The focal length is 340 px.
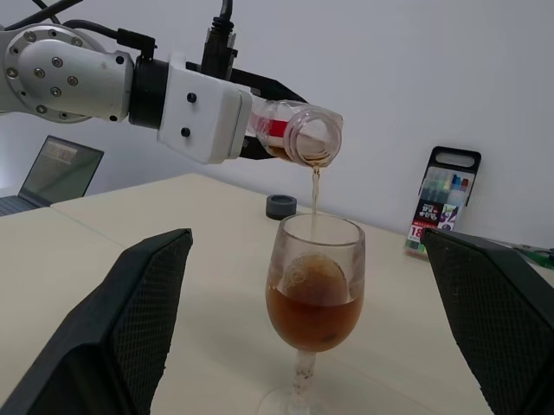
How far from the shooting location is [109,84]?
0.686 feet

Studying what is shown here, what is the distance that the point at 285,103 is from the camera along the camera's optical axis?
23.7cm

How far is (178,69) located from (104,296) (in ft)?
0.510

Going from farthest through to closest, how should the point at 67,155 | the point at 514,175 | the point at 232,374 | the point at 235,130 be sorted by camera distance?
the point at 67,155 > the point at 514,175 > the point at 232,374 > the point at 235,130

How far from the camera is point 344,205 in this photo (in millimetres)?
710

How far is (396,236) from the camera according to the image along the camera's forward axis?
651mm

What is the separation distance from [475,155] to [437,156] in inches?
2.30

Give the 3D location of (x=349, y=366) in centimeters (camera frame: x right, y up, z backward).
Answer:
(7.4, -15.1, -32.3)

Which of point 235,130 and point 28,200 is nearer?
point 235,130

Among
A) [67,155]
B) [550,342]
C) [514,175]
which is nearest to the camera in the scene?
[550,342]

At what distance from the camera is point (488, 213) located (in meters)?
0.574

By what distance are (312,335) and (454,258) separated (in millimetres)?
153

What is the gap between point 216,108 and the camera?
174mm

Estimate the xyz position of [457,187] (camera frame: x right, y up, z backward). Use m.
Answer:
(0.308, 0.036, -0.562)

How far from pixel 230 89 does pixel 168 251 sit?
0.381ft

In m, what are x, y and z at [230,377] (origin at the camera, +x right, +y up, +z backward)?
(-0.037, -0.150, -0.300)

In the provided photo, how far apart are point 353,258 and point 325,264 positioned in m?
0.020

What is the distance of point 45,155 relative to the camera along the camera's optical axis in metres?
0.925

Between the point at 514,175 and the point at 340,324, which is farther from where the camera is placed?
the point at 514,175

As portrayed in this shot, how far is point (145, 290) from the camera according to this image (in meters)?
0.069

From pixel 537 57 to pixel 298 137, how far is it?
50.2cm

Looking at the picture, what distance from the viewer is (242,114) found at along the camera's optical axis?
184mm

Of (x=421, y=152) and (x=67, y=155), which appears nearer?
(x=421, y=152)
